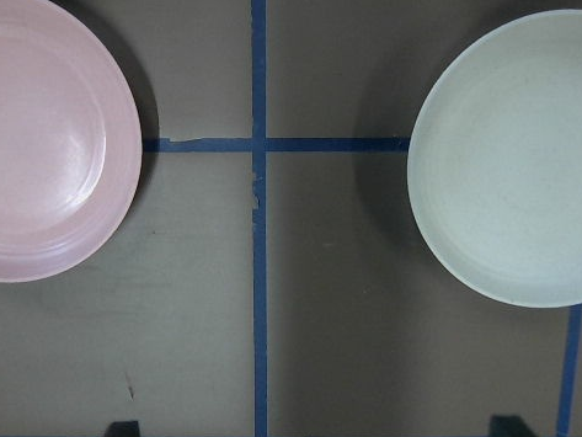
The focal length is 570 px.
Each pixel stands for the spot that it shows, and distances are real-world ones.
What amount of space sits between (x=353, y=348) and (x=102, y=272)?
20.3 centimetres

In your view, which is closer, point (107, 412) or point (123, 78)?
point (123, 78)

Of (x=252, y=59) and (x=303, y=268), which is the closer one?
(x=252, y=59)

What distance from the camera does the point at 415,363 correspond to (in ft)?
1.483

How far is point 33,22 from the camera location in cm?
37.9

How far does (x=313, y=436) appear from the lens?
46.3cm

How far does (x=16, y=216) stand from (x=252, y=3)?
0.230 m

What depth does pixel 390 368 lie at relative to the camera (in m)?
0.452

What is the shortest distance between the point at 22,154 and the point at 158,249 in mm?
119

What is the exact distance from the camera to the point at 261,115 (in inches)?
16.04

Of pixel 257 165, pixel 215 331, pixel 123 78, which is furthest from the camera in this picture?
pixel 215 331

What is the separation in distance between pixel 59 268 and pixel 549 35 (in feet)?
1.223

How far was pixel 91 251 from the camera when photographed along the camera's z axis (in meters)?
0.404

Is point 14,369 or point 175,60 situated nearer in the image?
point 175,60

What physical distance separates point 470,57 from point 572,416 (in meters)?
0.299

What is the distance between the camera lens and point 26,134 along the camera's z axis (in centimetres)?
40.4

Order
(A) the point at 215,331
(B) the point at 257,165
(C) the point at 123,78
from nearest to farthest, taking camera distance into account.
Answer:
(C) the point at 123,78 < (B) the point at 257,165 < (A) the point at 215,331

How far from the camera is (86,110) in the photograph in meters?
0.401

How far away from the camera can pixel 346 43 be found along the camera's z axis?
0.399 metres

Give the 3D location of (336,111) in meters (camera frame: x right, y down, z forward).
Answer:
(0.032, -0.076, 0.409)

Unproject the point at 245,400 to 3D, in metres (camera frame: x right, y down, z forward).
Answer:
(-0.037, 0.146, 0.455)

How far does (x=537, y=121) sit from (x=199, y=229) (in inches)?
9.92

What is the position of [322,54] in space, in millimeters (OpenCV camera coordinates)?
(22, -114, 400)
